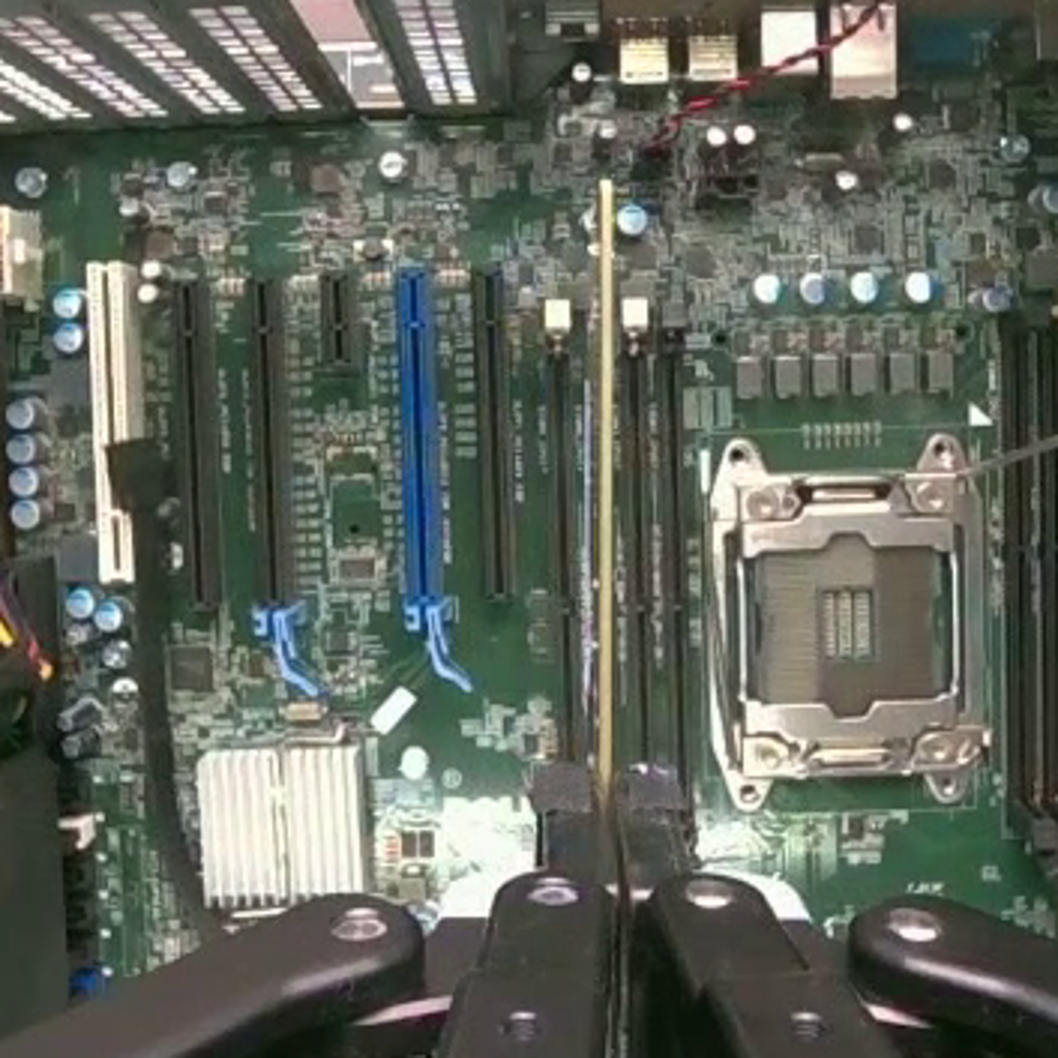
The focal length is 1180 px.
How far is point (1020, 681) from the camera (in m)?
0.325
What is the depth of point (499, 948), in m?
0.098
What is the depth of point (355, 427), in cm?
32.7
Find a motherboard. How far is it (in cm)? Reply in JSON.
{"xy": [882, 642], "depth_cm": 32.5}
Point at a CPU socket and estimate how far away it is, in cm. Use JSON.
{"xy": [849, 576], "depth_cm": 32.4}
